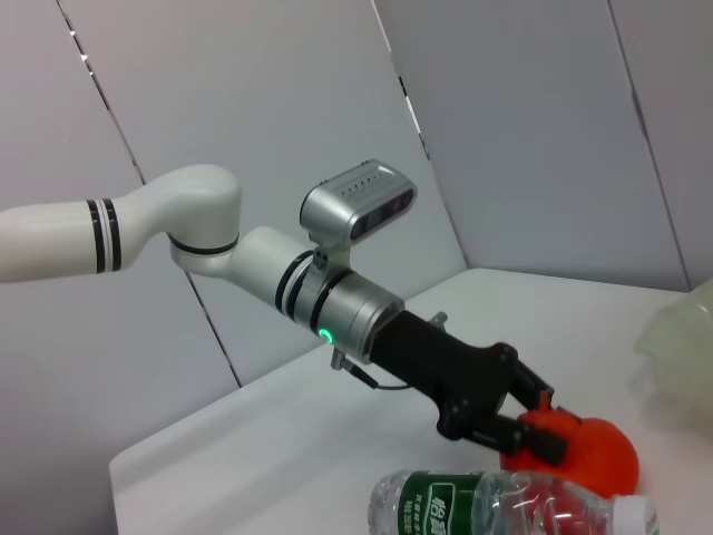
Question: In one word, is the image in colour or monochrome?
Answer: Colour

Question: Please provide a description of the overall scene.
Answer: A white robotic arm with a silver camera mounted on it extends from the left, and its black gripper reaches a rounded red-orange object on a white table. A clear plastic bottle with a green label lies on its side in the foreground, and a pale translucent object is partly visible at the right edge. Plain grey panels stand behind the table.

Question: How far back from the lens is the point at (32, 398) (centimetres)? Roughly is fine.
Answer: About 85 cm

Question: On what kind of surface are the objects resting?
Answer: The objects are resting on a plain white tabletop.

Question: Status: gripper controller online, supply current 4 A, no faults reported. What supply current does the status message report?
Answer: It reports 4 A.

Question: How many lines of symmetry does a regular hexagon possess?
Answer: A regular hexagon possesses six lines of symmetry.

